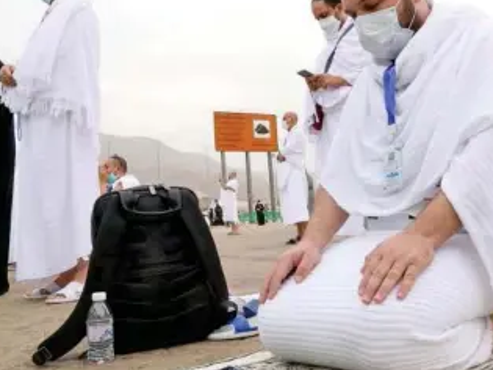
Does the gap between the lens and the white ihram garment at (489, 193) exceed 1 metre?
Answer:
yep
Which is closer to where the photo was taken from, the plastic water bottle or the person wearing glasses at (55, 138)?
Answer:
the plastic water bottle
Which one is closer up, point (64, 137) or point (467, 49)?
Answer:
point (467, 49)
